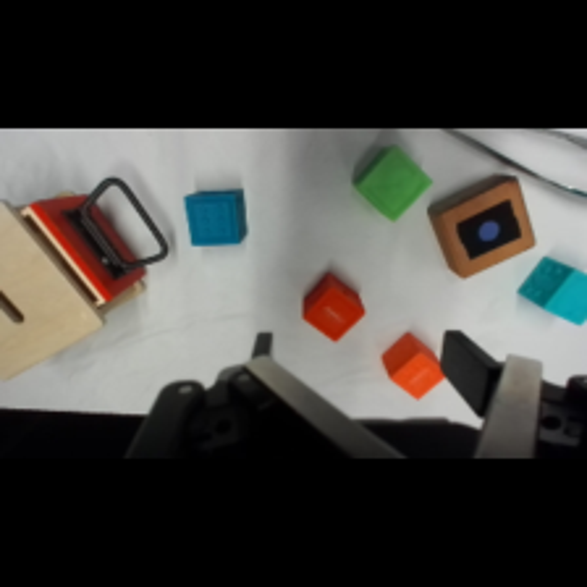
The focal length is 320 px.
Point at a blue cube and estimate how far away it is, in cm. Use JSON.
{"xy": [216, 218], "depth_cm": 34.9}
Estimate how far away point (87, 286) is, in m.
0.336
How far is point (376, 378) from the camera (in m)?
0.476
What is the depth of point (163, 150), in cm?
36.8
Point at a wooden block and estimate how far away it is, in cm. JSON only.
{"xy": [486, 224], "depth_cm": 35.1}
